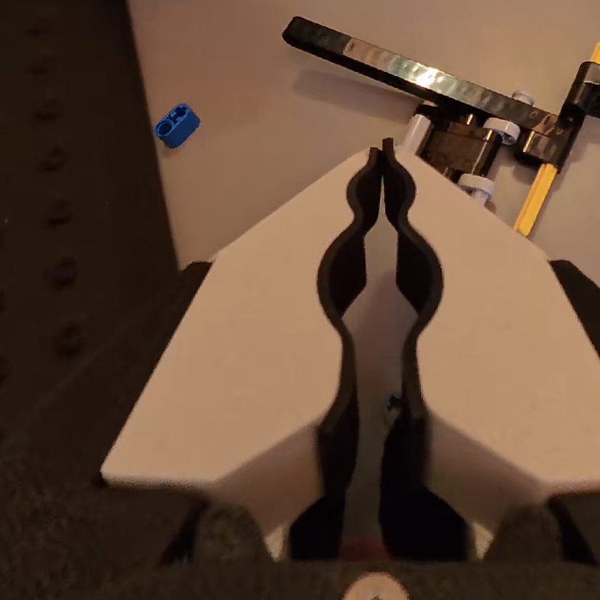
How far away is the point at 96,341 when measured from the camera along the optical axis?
178 mm

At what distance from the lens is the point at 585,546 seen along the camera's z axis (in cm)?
6.0

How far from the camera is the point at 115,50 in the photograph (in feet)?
0.73

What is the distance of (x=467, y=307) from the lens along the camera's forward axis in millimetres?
84

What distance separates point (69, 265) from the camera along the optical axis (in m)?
0.19

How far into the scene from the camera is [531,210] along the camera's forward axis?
160 mm

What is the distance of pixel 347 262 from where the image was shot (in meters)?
0.10

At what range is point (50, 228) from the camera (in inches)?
7.69

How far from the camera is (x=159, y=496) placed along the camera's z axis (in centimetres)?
6.9
